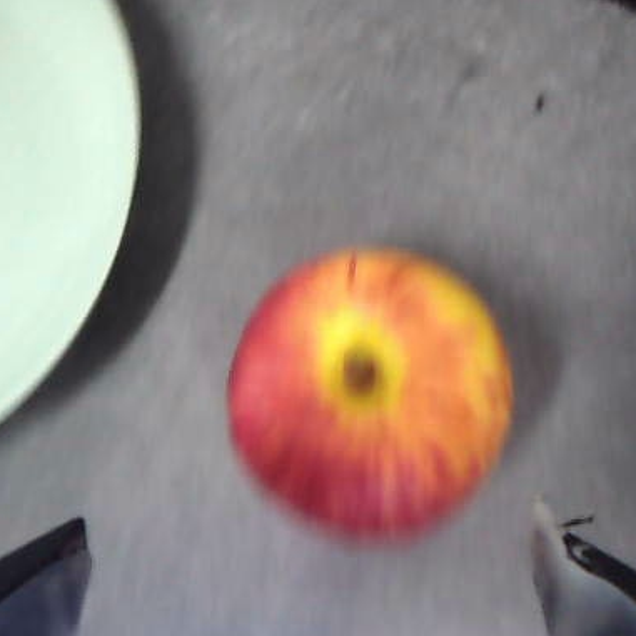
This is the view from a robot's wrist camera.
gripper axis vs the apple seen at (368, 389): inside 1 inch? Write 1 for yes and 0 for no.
1
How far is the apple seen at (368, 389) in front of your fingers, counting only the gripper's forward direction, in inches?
2.2
